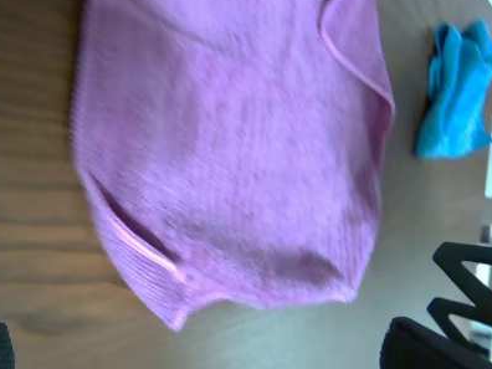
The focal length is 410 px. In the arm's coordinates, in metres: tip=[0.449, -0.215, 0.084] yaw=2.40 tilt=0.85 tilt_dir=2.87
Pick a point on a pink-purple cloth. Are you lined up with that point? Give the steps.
Pink-purple cloth: pixel (234, 102)
Where the gripper would land if lowered straight down: (24, 262)
Error right in the picture ≈ 0.124 m
Error up in the picture ≈ 0.073 m
Picture right, in the arm's axes = (cos(yaw), sin(yaw)) = (cos(2.40), sin(2.40)) = (-0.737, 0.675)
Picture up, in the arm's axes = (-sin(yaw), cos(yaw)) = (-0.675, -0.737)
Move = error right × picture right + error up × picture up = 0.124 × (-0.737, 0.675) + 0.073 × (-0.675, -0.737) = (-0.141, 0.030) m
Target = tip + move = (0.449, -0.215) + (-0.141, 0.030) = (0.308, -0.185) m
Length of the move = √((-0.141)² + 0.030²) = 0.144 m
Lined up (within 0.02 m)? 0.144 ≥ 0.02, so no
